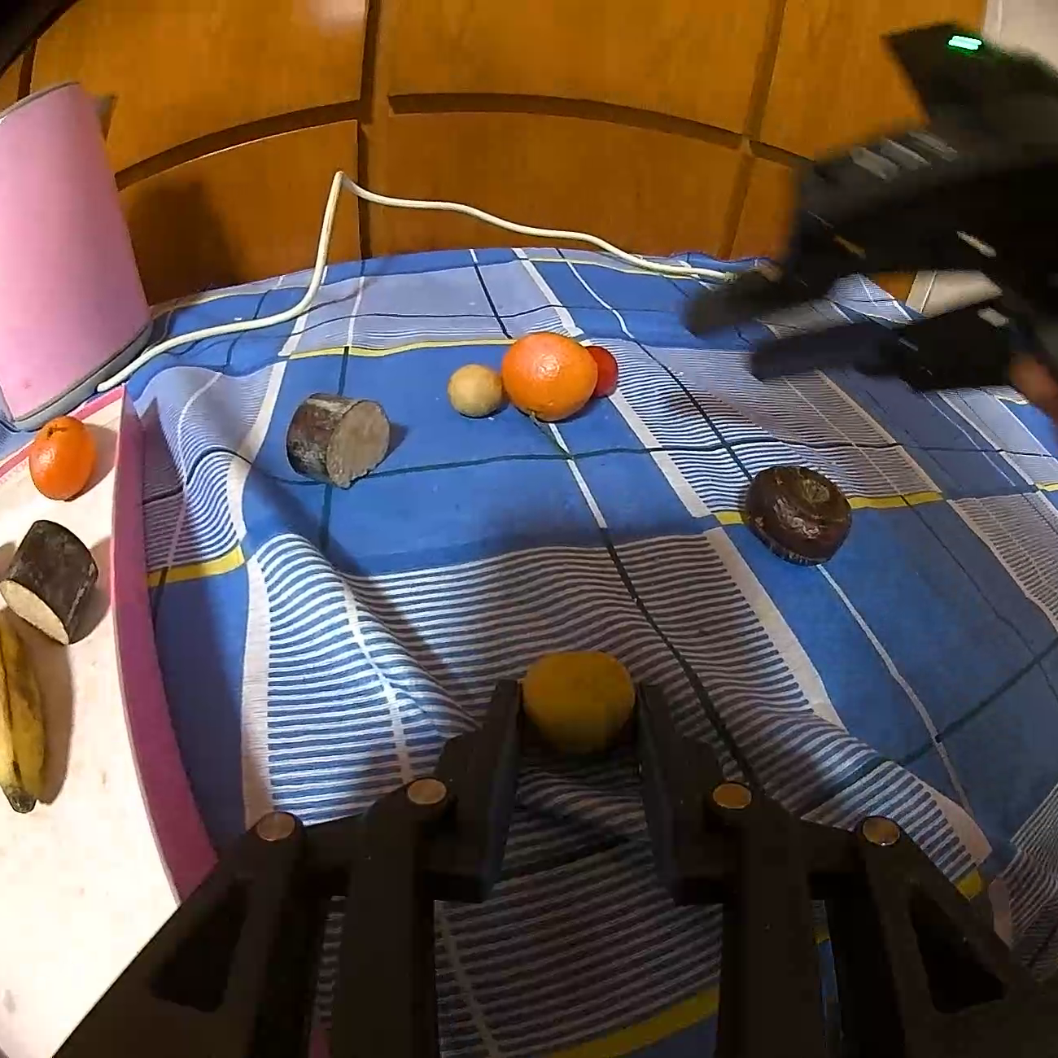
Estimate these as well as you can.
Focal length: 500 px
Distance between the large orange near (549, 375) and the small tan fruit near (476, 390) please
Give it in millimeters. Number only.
31
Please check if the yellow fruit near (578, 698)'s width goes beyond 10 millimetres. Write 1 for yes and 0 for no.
1
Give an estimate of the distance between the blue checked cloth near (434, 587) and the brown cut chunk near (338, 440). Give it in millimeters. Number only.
63
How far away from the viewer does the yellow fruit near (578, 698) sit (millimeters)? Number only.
109
